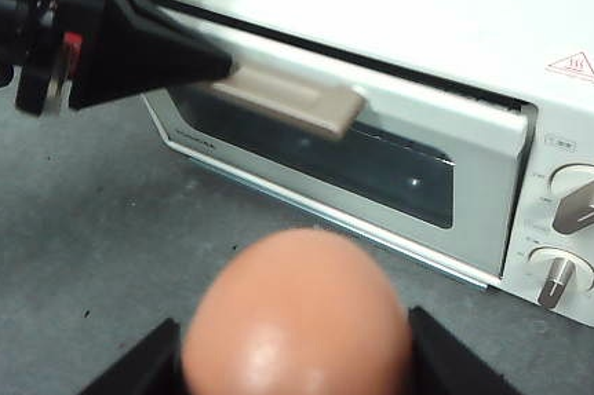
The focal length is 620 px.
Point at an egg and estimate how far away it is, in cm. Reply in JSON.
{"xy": [297, 350], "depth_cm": 9.0}
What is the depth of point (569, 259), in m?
0.343
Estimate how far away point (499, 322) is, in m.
0.425
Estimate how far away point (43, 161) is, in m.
0.594
